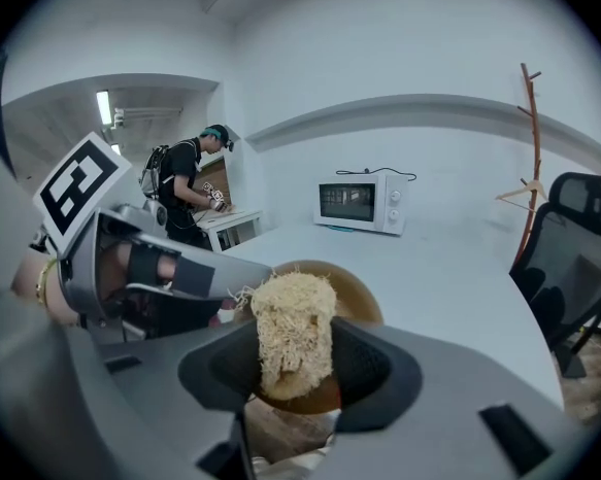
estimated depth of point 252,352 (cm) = 7.9
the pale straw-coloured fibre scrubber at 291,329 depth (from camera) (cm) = 8.8
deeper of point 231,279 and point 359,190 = point 359,190
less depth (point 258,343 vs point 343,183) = point 258,343
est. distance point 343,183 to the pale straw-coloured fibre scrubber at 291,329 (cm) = 68.0
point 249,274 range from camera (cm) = 11.3
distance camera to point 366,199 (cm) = 62.3
